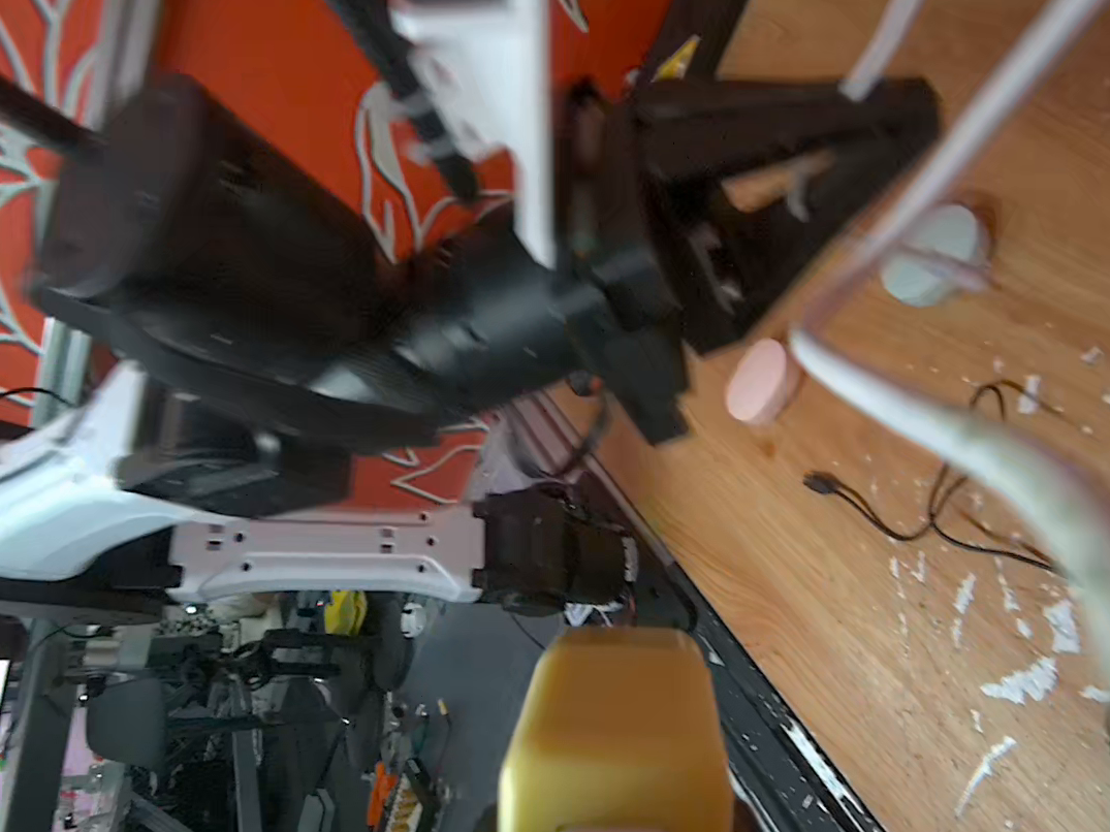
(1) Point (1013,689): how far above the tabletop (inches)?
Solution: About 0.0 in.
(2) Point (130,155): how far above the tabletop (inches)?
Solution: About 15.5 in.
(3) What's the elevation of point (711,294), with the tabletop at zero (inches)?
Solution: About 10.2 in.
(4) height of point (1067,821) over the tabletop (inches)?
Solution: About 0.0 in.
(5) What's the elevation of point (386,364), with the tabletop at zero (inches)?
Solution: About 12.6 in.
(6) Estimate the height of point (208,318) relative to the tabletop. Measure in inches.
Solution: About 14.6 in.
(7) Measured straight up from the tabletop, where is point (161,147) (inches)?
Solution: About 15.3 in.
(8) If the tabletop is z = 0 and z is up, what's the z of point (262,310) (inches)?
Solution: About 14.1 in.
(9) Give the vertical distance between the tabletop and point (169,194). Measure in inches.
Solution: About 15.2 in.
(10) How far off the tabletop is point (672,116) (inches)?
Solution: About 11.2 in.
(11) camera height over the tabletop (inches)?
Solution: About 15.5 in.
